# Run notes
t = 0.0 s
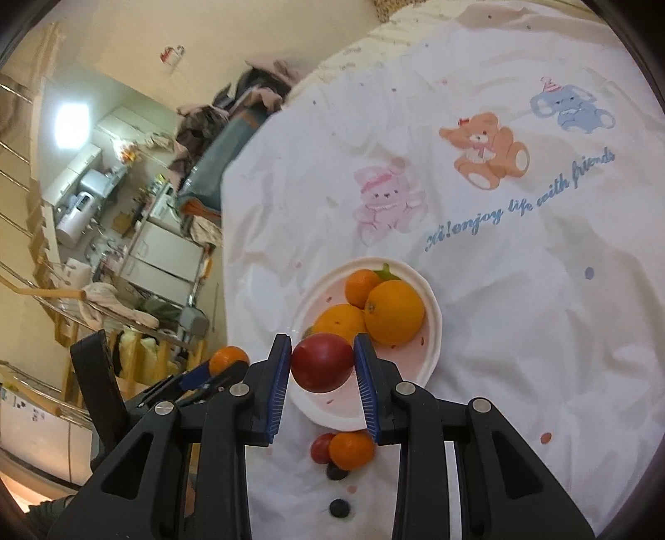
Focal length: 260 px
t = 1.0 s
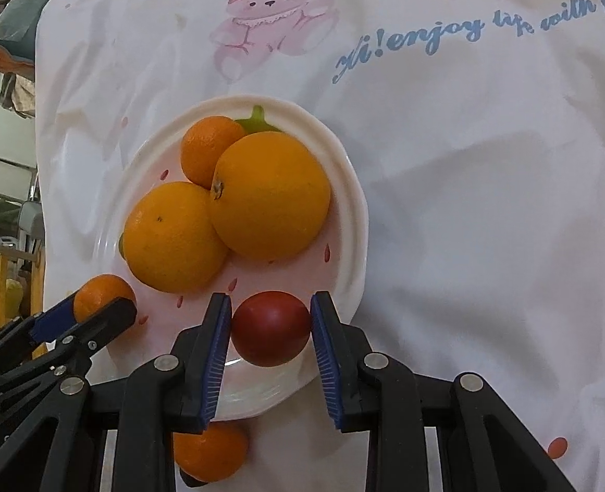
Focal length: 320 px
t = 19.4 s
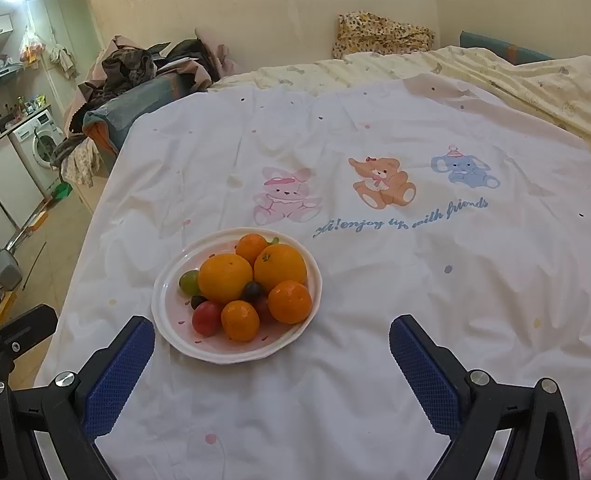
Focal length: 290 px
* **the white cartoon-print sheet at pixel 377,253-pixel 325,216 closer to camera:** the white cartoon-print sheet at pixel 377,253
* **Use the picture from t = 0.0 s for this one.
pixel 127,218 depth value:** 2404 mm
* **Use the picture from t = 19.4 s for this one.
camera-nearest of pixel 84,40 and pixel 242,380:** pixel 242,380
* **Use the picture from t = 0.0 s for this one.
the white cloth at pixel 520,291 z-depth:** 173 mm
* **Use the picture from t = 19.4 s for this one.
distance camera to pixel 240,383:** 249 mm
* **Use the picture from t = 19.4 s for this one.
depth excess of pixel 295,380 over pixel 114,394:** 178 mm
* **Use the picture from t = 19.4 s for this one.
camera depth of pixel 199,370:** 258 mm
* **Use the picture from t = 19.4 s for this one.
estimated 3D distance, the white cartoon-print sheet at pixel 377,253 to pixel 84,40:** 3759 mm
